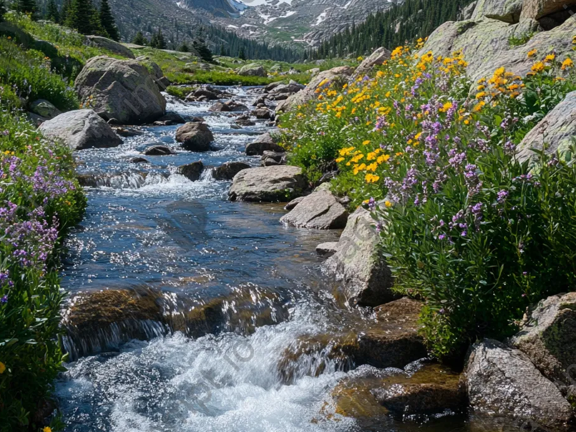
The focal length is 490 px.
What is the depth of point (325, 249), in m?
8.023
